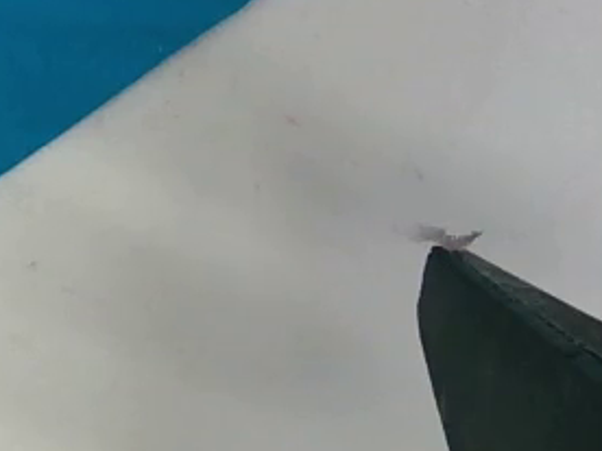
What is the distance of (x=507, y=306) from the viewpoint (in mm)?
120

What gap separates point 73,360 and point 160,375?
29mm

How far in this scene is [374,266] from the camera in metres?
0.315

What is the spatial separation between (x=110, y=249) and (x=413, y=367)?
0.361 feet

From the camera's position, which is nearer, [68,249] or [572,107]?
[68,249]

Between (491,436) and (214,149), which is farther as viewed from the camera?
(214,149)

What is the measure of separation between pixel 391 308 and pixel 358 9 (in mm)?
98

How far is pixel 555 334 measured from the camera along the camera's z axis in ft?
0.357

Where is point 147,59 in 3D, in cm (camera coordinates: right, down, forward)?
(-4.5, -4.8, 27.0)

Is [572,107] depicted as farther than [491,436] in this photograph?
Yes

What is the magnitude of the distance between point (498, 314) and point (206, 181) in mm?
179

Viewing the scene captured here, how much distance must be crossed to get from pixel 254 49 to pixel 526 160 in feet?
0.317

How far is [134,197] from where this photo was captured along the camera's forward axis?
11.34 inches

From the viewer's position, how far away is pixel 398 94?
0.298 metres

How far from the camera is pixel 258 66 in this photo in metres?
0.285

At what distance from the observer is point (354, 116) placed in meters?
0.297

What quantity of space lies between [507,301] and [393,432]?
22.3 centimetres

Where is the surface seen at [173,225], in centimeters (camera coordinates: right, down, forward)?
(-4.0, 0.0, 29.4)

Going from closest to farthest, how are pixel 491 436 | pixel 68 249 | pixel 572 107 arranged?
pixel 491 436 < pixel 68 249 < pixel 572 107

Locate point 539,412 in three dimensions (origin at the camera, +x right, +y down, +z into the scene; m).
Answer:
(0.026, 0.020, 0.111)

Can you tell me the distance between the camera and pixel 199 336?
0.308 metres

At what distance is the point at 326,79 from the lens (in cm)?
29.1

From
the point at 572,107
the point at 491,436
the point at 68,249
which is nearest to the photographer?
the point at 491,436
